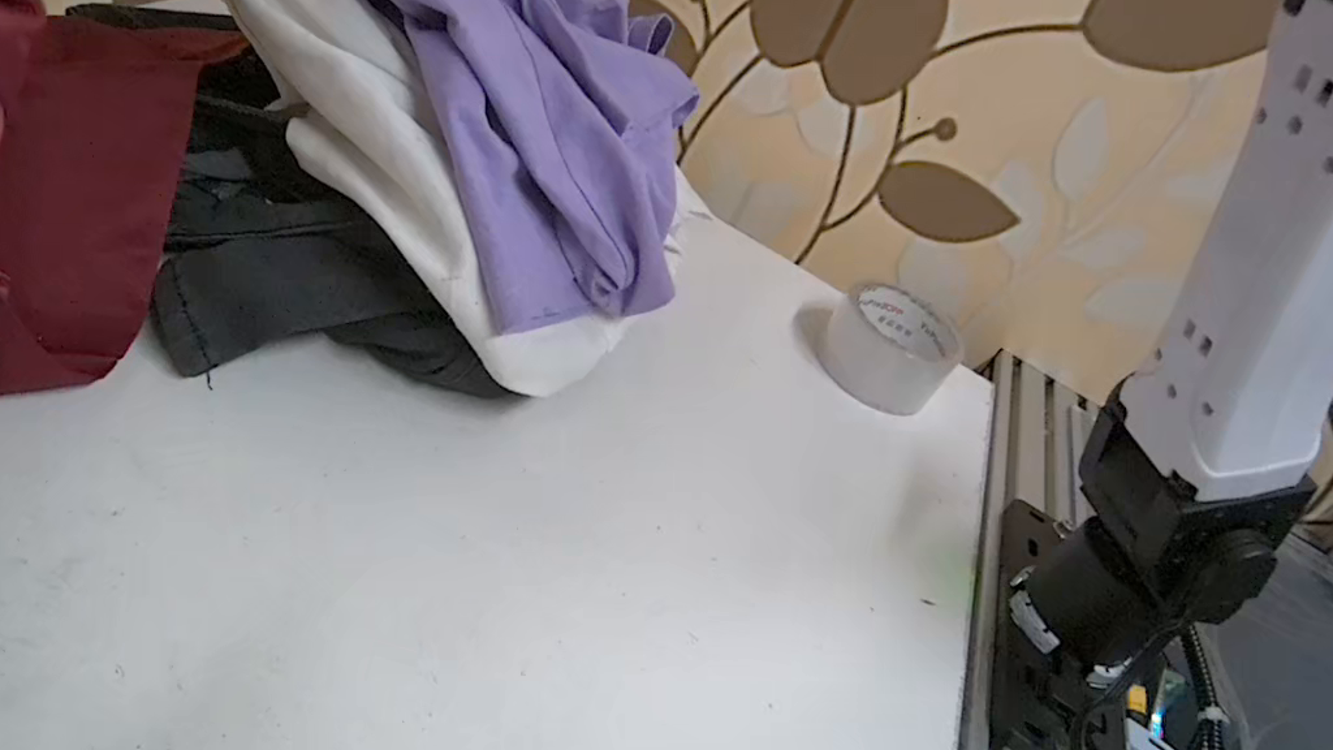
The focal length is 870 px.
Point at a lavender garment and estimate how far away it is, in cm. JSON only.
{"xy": [563, 98], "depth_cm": 43.4}
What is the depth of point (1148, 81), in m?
0.62
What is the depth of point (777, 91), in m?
0.74
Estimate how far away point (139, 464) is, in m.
0.38
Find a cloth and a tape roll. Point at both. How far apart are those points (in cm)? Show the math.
Cloth: pixel (363, 136), depth ≈ 42.1 cm
Tape roll: pixel (893, 341), depth ≈ 59.3 cm
Offset in the image plane ≈ 33.5 cm
Depth offset = 59.3 − 42.1 = 17.2 cm
Straight-line distance = √(offset in the image plane² + depth offset²) = √(33.5² + 17.2²) = 37.7 cm
